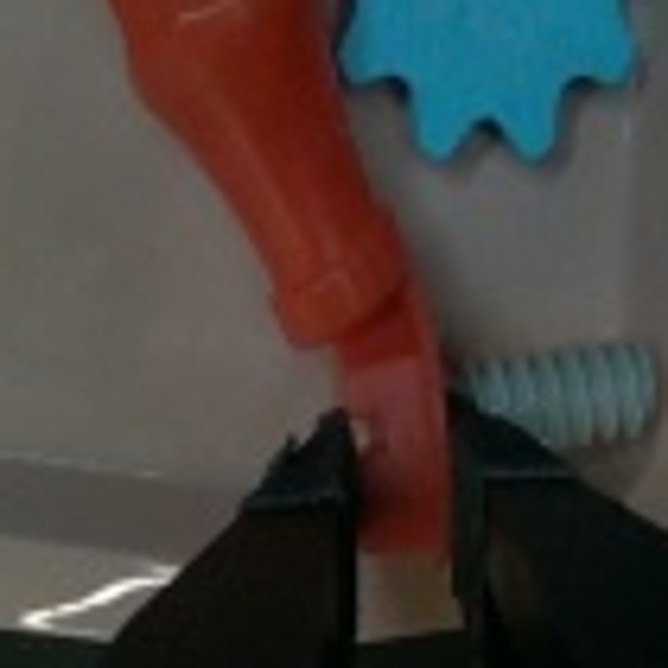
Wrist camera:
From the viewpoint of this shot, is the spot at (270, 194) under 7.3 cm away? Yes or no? No
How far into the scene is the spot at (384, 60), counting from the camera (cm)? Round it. 15 cm
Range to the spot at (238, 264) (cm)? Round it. 16 cm
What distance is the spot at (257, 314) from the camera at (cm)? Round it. 16 cm
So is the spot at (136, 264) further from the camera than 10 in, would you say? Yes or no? No
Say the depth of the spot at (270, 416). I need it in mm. 167 mm
